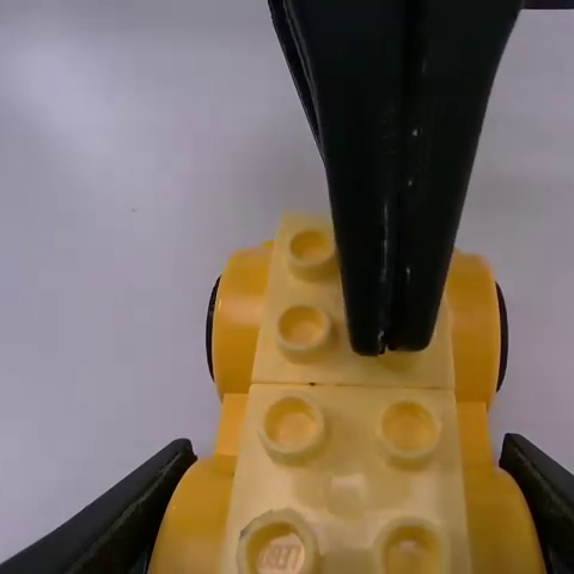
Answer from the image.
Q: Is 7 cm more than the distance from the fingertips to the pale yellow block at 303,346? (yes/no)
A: yes
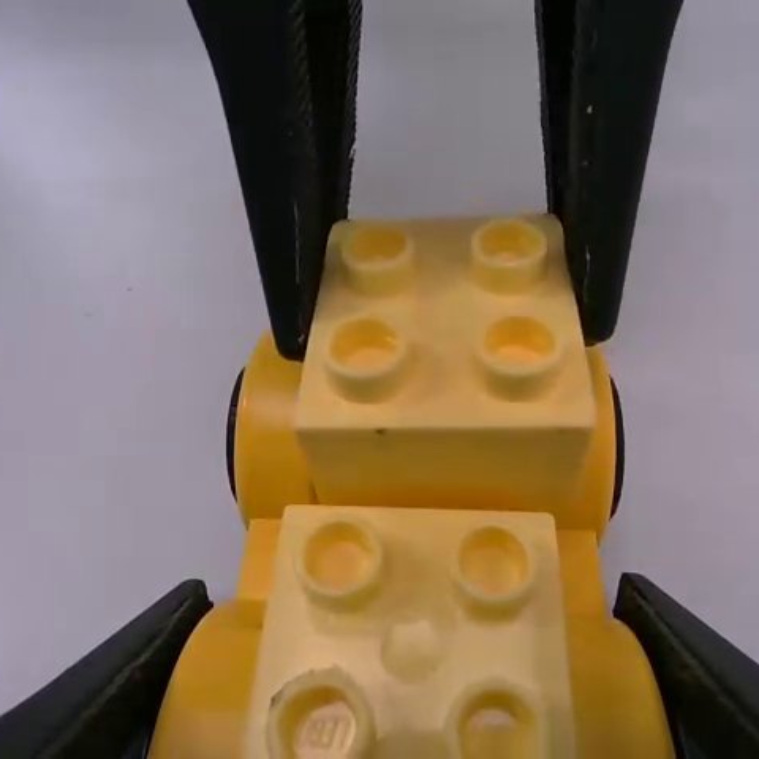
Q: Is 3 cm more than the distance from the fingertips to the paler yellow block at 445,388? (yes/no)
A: no
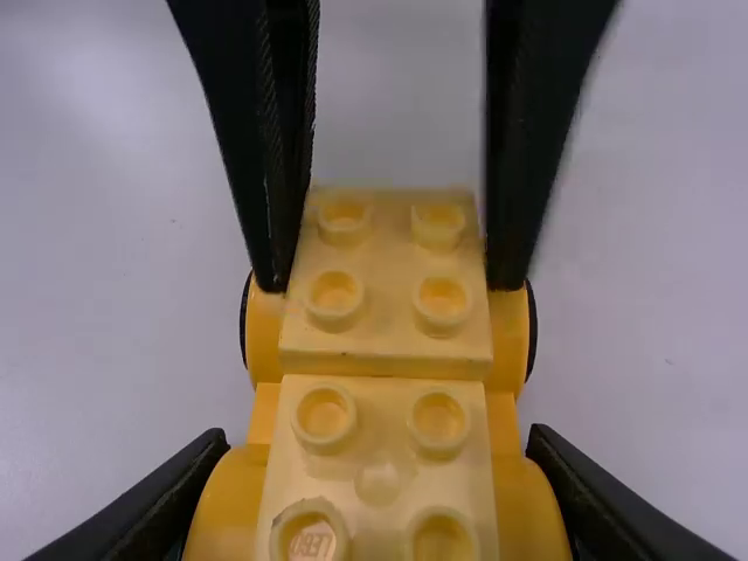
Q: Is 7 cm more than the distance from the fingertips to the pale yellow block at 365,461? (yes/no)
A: yes
